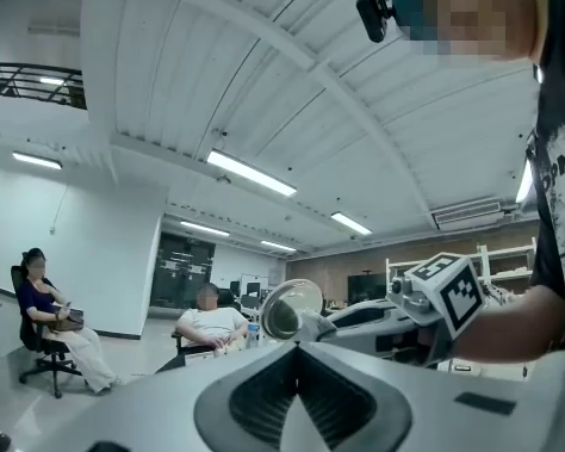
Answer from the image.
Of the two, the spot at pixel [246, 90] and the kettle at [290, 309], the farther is the spot at pixel [246, 90].
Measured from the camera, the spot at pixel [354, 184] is 2.8 m away.
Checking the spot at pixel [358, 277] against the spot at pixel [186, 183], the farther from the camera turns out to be the spot at pixel [358, 277].
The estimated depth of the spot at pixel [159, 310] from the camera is 3.9 m.
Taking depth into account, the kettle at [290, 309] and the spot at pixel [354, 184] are 2.9 m apart.
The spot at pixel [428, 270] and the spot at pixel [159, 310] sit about 5.5 m from each other.
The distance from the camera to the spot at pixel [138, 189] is 3.0 m.
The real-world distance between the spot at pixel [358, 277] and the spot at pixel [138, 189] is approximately 5.4 m.
